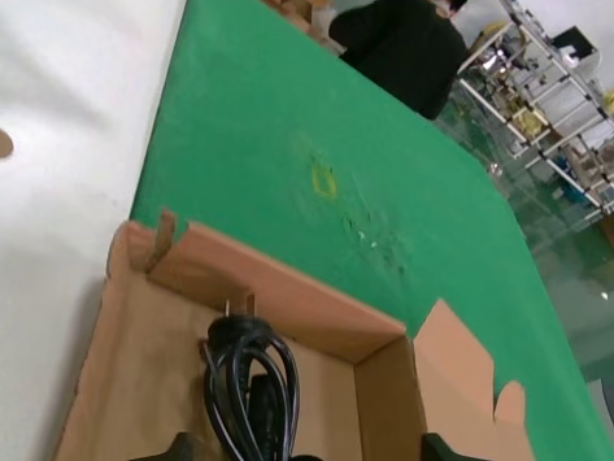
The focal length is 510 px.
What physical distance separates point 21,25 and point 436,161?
1.809 ft

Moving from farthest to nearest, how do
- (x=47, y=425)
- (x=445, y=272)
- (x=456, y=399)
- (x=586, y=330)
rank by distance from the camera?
(x=586, y=330) → (x=445, y=272) → (x=456, y=399) → (x=47, y=425)

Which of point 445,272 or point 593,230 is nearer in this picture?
point 445,272

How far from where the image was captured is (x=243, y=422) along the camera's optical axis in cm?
24.5

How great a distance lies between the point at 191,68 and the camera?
0.470 m

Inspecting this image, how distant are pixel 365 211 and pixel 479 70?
437.5cm

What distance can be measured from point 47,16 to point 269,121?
0.212m

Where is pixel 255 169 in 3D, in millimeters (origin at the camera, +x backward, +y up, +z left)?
(-446, 53, 46)

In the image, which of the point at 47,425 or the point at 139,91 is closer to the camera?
the point at 47,425

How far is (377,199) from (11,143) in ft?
1.203

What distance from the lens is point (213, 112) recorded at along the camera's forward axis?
17.82 inches

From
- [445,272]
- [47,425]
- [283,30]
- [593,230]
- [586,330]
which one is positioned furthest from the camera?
[593,230]

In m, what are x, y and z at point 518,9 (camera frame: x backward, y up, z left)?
(-3.958, 1.642, -1.571)

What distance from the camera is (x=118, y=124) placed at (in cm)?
37.1

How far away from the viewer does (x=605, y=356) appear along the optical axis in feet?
10.510

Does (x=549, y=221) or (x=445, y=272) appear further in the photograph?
(x=549, y=221)

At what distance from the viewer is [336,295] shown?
323 millimetres

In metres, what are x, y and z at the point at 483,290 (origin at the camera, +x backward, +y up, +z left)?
(-0.606, -0.070, -0.206)

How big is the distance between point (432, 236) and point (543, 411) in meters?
0.216

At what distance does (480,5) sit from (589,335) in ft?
8.826

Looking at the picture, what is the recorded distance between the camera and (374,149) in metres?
0.635

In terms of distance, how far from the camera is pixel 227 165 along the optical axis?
0.423 metres

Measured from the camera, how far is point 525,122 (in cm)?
441.9
